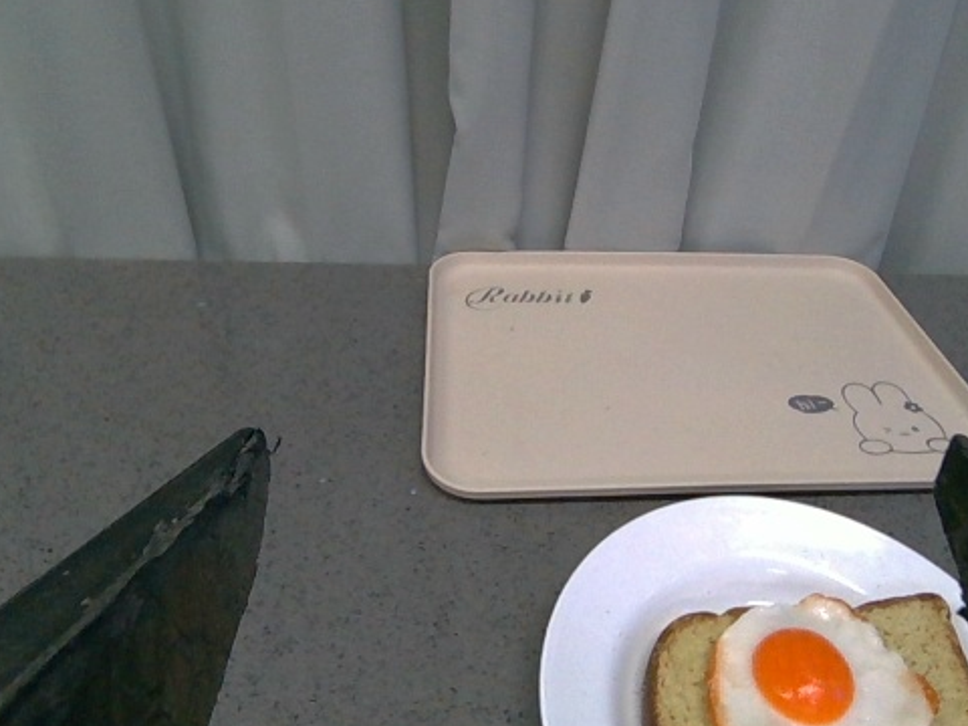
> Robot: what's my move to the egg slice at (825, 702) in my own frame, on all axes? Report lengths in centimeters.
Right: 10.9 cm, down: 22.2 cm and forward: 11.4 cm.
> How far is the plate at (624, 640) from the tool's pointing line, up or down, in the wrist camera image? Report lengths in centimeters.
Down: 24.8 cm.
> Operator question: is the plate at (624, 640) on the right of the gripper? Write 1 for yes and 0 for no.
1
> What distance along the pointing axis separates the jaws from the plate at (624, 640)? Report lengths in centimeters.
Approximately 16.4 cm.
